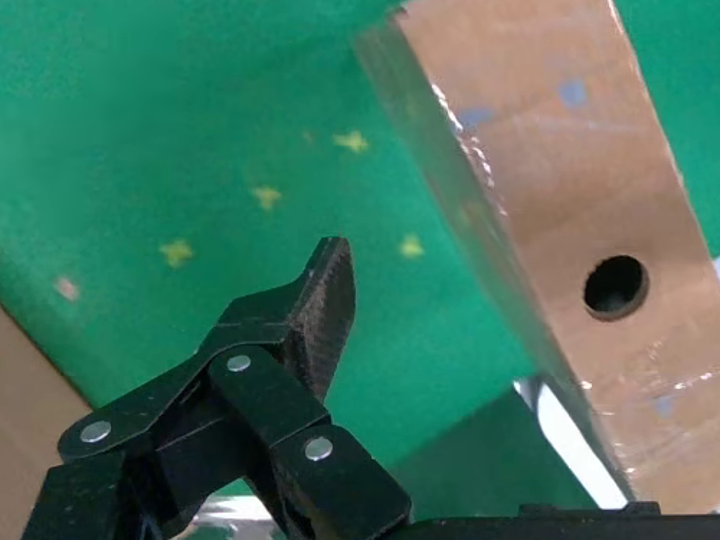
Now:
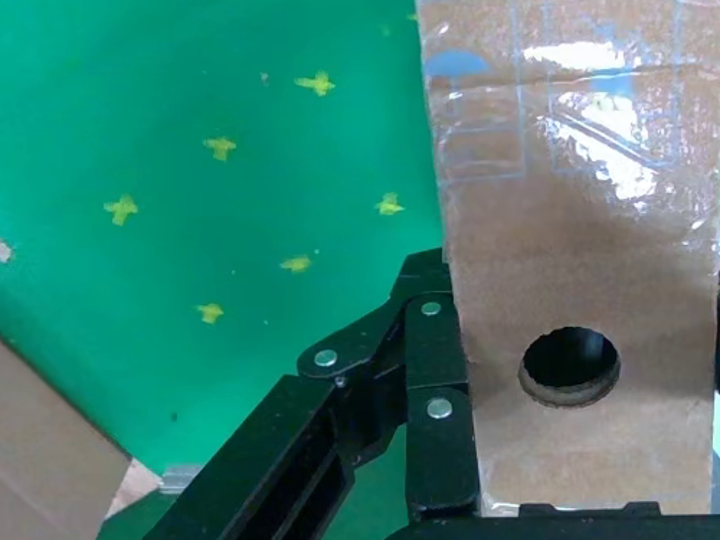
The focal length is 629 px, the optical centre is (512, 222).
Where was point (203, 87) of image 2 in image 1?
[256, 144]
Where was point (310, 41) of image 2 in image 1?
[348, 105]
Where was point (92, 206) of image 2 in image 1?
[151, 249]
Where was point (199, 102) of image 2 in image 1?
[251, 158]
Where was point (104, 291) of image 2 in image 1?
[154, 328]
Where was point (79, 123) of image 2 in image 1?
[148, 175]
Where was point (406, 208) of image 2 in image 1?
[425, 250]
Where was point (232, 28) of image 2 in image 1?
[284, 94]
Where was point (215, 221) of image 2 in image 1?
[257, 262]
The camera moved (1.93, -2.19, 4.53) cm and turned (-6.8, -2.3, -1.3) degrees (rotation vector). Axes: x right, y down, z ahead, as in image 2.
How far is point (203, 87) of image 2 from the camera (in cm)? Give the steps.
In image 1: (256, 144)
Lens distortion: small
With the camera's turn undone = (256, 144) rotated by (6.8, 2.3, 1.3) degrees = (282, 63)
Disparity in x = 282 - 203 = 79 px
Pixels from centre = 282 - 512 = -230 px
Depth = (focal length * move right - pixels from centre * move ahead) / disparity = (629 * 1.93 - (-230) * 4.53) / 79 = (1213.97 - (-1041.9)) / 79 = 2255.87 / 79 = 28.6 cm
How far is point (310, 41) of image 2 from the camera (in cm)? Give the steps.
In image 1: (348, 105)
Lens distortion: small
With the camera's turn undone = (348, 105) rotated by (6.8, 2.3, 1.3) degrees = (374, 24)
Disparity in x = 374 - 310 = 64 px
Pixels from centre = 374 - 512 = -138 px
Depth = (focal length * move right - pixels from centre * move ahead) / disparity = (629 * 1.93 - (-138) * 4.53) / 64 = (1213.97 - (-625.14)) / 64 = 1839.11 / 64 = 28.7 cm
